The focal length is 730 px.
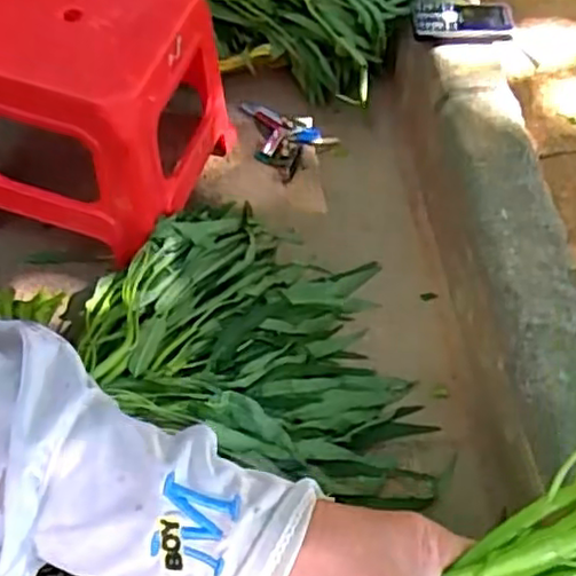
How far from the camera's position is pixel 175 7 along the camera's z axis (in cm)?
77.7

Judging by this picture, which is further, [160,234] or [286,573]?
[160,234]

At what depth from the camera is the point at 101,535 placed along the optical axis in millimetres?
249

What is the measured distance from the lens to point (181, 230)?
0.852m

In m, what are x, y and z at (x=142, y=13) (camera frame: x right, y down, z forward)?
(-0.151, -0.282, 0.779)

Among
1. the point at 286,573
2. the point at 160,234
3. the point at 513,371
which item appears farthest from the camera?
the point at 160,234

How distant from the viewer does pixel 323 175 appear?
100.5 cm

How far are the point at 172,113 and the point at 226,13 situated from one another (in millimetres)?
153

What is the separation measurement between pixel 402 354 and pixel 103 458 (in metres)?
0.628

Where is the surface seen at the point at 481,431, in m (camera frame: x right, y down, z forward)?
(0.211, 0.158, 0.804)

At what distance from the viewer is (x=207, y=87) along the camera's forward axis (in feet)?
2.915

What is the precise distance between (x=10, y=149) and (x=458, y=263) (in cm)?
59.1

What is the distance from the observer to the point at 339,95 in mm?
1030

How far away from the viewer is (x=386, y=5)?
986mm

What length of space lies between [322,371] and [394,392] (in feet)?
0.275

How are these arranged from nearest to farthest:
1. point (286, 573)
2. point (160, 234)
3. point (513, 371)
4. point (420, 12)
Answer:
point (286, 573)
point (513, 371)
point (160, 234)
point (420, 12)

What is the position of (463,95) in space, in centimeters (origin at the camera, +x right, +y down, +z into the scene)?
(20.3, -22.2, 89.1)

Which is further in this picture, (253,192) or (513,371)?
(253,192)

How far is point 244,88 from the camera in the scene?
1.054m

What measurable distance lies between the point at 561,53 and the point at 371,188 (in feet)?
1.081

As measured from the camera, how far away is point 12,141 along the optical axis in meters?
0.960

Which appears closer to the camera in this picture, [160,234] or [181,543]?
[181,543]

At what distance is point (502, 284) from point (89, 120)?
17.47 inches
